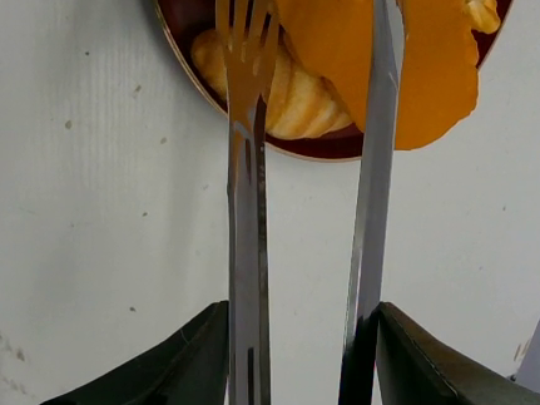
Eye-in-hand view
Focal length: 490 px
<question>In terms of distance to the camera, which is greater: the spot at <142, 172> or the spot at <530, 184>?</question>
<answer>spot at <530, 184></answer>
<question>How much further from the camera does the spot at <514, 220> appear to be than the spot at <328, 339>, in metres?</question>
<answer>0.082</answer>
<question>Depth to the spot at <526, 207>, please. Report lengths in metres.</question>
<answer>0.555</answer>
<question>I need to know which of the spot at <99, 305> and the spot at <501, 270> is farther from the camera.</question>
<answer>spot at <501, 270></answer>
